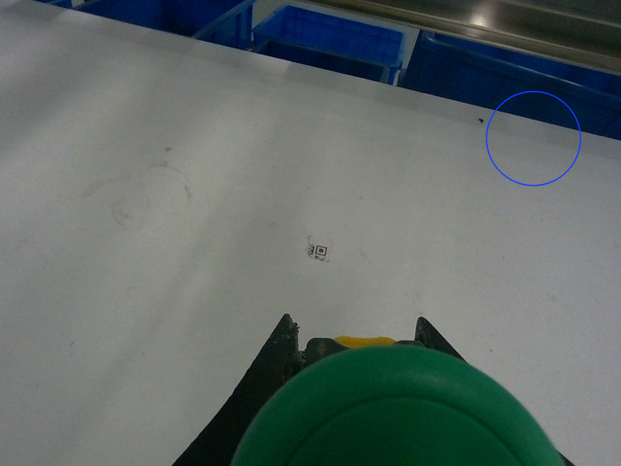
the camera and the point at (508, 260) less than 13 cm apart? no
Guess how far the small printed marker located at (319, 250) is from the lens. 27.8 cm
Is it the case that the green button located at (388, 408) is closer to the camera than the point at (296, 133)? yes
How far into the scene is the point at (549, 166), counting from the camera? 36.4 cm
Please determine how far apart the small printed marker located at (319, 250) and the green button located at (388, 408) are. 21.9 cm
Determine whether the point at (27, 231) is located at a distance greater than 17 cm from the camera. yes
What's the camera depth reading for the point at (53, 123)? 32.5 cm
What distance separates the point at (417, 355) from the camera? 6.5 cm
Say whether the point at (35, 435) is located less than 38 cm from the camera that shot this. yes
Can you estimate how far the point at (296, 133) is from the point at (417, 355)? 30.7 cm
